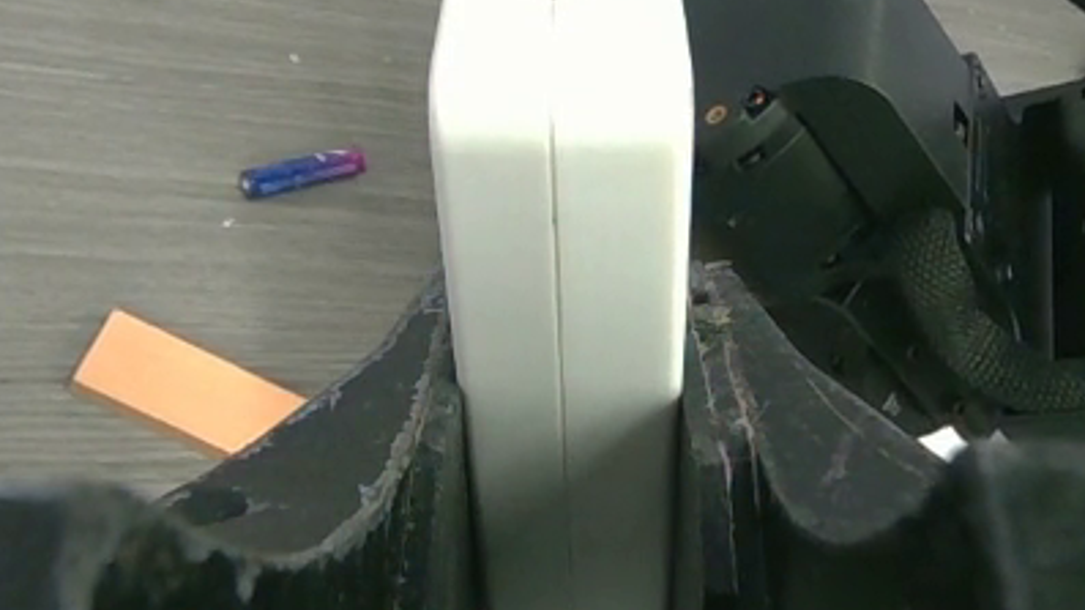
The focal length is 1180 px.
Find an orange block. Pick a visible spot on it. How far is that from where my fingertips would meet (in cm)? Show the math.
Where the fingertips would meet: at (592, 281), depth ≈ 14.9 cm
Orange block: at (146, 370), depth ≈ 35.6 cm
Forward = object depth - fingertip depth = 35.6 - 14.9 = 20.7 cm
Right of the fingertips ≈ -13.9 cm
Down from the fingertips ≈ 5.3 cm
Distance = √(forward² + right² + down²) = √(20.7² + (-13.9)² + 5.3²) = 25.5 cm
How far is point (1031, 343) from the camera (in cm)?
23.6
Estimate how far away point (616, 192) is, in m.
0.09
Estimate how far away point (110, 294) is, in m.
0.37
